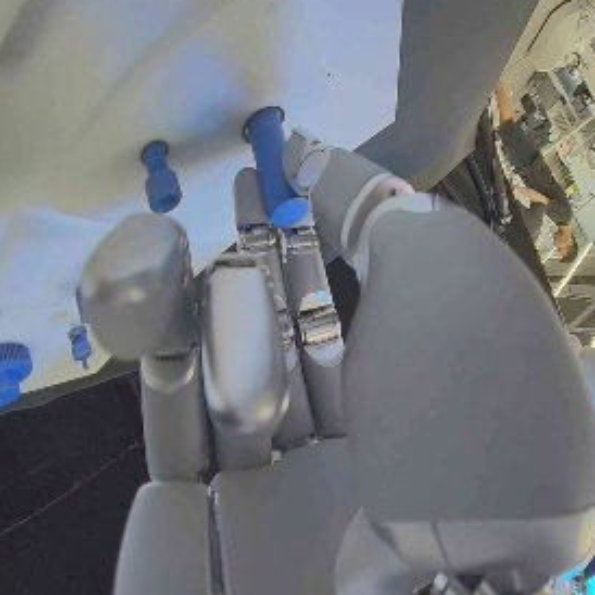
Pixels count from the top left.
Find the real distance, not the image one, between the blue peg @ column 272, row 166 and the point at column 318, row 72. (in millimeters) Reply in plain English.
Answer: Straight line: 45 mm.
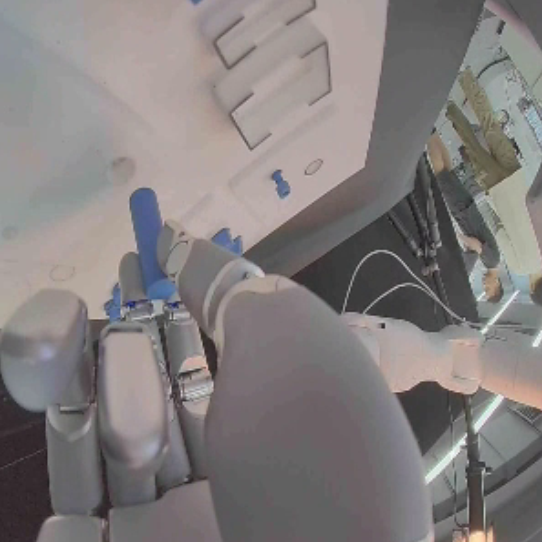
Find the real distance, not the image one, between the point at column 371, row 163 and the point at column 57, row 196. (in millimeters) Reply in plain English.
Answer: Straight line: 379 mm.
